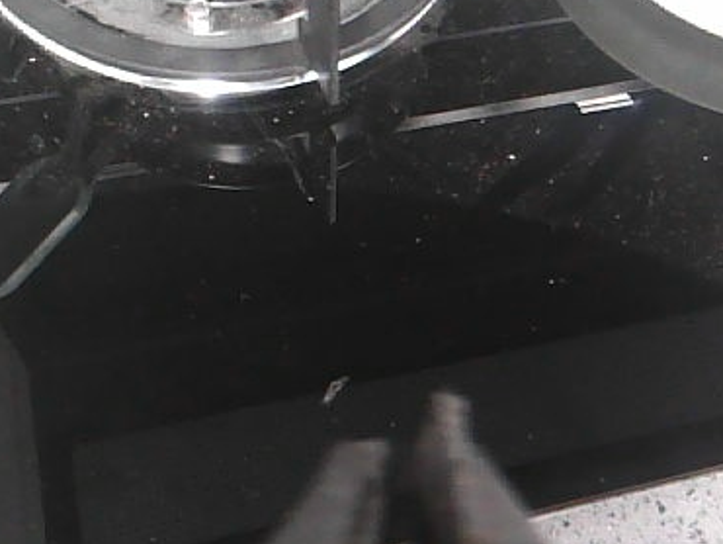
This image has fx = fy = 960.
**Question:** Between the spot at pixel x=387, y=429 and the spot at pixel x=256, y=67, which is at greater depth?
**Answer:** the spot at pixel x=256, y=67

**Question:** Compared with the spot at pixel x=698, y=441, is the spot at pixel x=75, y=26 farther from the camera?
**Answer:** yep

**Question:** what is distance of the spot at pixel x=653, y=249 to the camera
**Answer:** 0.290 meters

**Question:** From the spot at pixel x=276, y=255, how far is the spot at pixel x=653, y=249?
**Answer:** 0.115 meters

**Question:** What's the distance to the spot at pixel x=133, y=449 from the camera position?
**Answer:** 0.256 meters

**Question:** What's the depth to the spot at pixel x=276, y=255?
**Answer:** 0.286 meters

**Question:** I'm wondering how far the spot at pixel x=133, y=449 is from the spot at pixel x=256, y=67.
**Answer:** 0.126 meters

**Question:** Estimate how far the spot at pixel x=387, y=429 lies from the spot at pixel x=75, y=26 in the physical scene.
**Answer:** 0.163 meters

